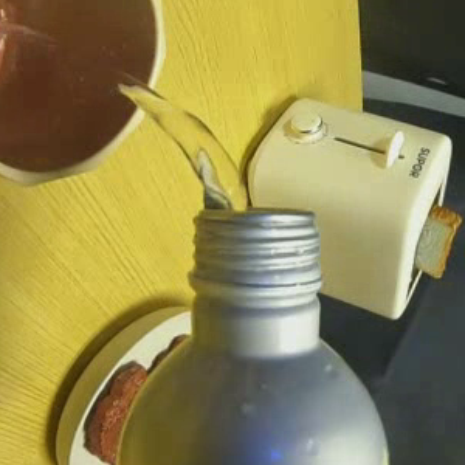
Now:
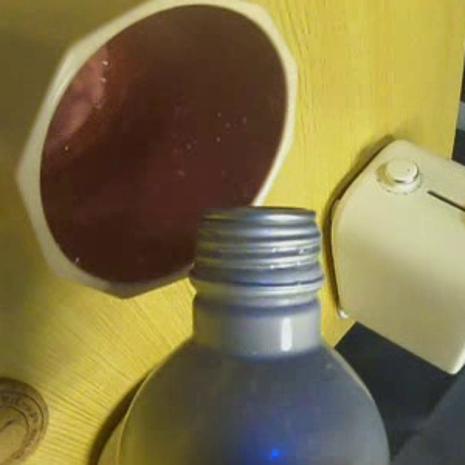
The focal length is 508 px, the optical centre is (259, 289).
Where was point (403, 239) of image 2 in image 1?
[316, 184]
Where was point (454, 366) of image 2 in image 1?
[394, 311]
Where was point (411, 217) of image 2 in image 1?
[321, 163]
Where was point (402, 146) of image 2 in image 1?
[306, 103]
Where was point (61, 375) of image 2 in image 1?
[2, 346]
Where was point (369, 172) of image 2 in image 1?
[276, 129]
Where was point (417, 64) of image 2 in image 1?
[310, 28]
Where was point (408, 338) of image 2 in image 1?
[343, 288]
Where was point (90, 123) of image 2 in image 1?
out of view
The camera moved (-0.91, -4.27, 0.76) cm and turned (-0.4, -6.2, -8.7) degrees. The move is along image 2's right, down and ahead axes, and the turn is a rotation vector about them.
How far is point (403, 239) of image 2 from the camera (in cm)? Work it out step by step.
Same point in image 1: (316, 184)
Lens distortion: too large to triangulate
Depth by eye ≈ 38.7 cm
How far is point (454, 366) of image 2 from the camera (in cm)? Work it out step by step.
Same point in image 1: (394, 311)
Lens distortion: too large to triangulate
Depth by eye ≈ 44.8 cm
